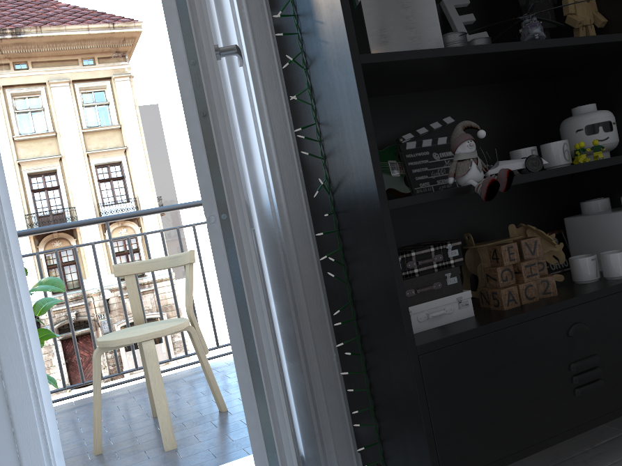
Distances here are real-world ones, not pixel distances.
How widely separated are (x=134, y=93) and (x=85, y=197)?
442cm

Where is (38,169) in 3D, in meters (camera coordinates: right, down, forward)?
(-9.78, -2.27, 22.00)

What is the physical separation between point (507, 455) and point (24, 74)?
24.1m

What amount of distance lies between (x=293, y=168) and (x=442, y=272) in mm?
457

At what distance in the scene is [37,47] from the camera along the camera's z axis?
72.2 feet

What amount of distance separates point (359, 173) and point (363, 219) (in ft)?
0.32

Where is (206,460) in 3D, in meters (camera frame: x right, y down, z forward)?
(-0.36, 0.78, 2.10)

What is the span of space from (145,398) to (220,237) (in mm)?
2342

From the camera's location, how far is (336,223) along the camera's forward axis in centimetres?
144

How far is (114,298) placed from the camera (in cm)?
2271

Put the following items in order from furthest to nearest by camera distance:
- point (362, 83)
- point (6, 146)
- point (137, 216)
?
point (6, 146), point (137, 216), point (362, 83)

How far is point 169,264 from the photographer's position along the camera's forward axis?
2.74m

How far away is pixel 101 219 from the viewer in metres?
3.50

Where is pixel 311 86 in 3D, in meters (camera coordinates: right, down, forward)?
(0.00, -0.34, 1.43)

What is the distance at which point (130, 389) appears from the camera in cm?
346

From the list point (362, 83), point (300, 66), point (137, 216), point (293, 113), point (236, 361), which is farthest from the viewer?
point (137, 216)

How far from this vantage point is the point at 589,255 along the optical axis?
1.64 metres

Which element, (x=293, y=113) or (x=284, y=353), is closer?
(x=293, y=113)

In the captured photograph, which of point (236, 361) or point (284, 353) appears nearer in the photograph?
point (236, 361)

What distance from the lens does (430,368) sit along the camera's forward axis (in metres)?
1.27

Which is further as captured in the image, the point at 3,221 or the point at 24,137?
the point at 24,137

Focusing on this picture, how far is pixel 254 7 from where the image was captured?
1560mm

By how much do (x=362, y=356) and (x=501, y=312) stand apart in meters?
0.34
